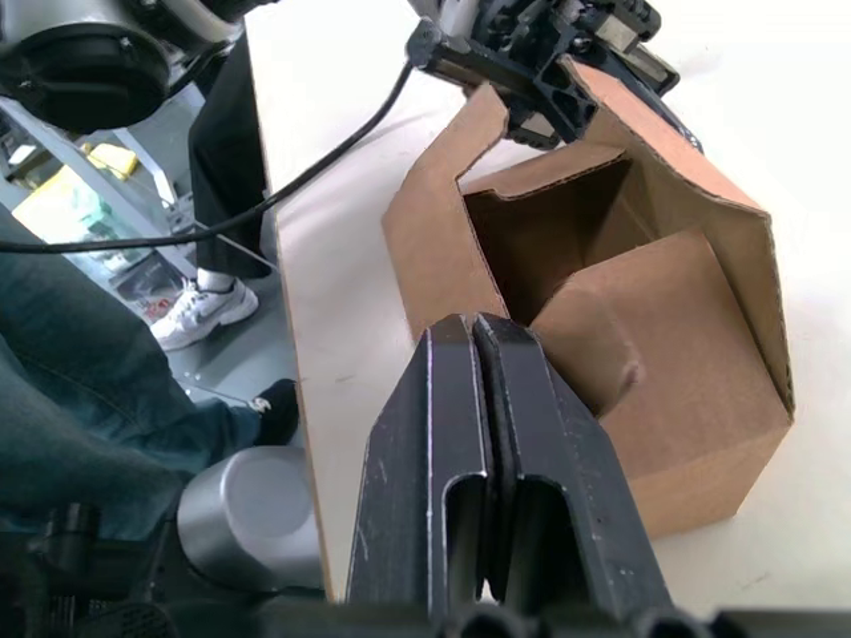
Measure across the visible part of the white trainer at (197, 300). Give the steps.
Real span ≈ 14.1 cm
Edge pixels: (188, 281), (212, 331)
Span in the image = sqrt((212 - 188)^2 + (331 - 281)^2) = 55 px
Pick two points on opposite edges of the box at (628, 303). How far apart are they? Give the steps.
Real span ≈ 10.4 cm
Edge pixels: (435, 141), (784, 433)
Span in the image = sqrt((784 - 435)^2 + (433 - 141)^2) = 455 px
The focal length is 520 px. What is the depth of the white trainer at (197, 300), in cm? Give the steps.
Depth = focal length * real span / span in the image = 520 * 14.1 / 55 = 133.3 cm
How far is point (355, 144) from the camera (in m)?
0.32
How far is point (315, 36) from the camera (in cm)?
43.3
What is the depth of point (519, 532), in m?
0.06
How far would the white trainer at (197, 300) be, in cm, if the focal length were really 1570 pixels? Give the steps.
Depth = focal length * real span / span in the image = 1570 * 14.1 / 55 = 402.5 cm
